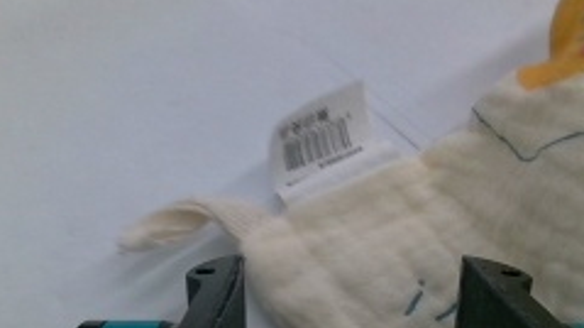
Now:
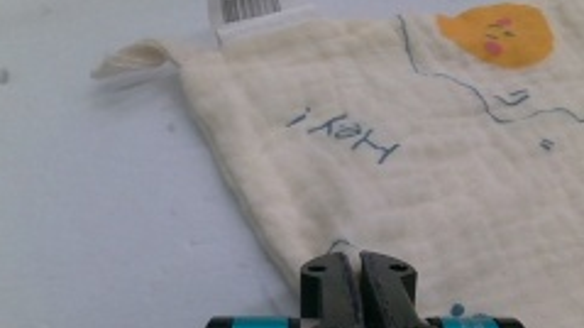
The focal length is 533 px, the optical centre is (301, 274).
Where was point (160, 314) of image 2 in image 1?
out of view
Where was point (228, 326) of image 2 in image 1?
on the gripper
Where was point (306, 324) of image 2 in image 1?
on the gripper
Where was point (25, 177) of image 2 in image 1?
out of view
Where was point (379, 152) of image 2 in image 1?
out of view
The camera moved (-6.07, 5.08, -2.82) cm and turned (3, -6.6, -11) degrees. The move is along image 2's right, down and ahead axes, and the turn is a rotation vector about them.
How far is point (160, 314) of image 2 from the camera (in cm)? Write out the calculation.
Same point in image 1: out of view, so can't triangulate
Estimated depth ≈ 11.8 cm
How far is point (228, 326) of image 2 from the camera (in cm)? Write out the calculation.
Same point in image 1: it moves with the camera, so can't triangulate
Estimated depth ≈ 8.3 cm
